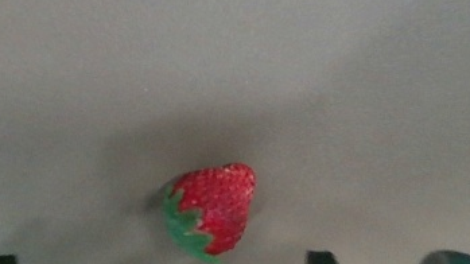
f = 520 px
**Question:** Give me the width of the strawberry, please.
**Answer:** 3.1 centimeters

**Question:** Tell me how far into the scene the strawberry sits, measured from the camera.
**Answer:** 18.6 centimeters

